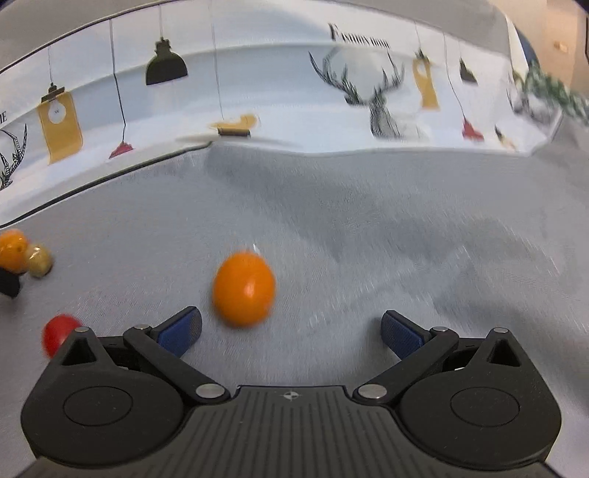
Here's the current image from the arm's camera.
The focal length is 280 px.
Question: Using the oval orange fruit at (x=244, y=289) as the baseline, is the printed white cloth at (x=276, y=92) closer to the camera or farther from it?
(1) closer
(2) farther
Answer: 2

Question: The oval orange fruit at (x=244, y=289) doesn't move. Which direction in the frame, up or down, does the printed white cloth at (x=276, y=92) have to travel to reach it?
(1) down
(2) up
Answer: 1

Question: I'm curious, is the oval orange fruit at (x=244, y=289) wider than 5 cm?
(1) Yes
(2) No
Answer: 2

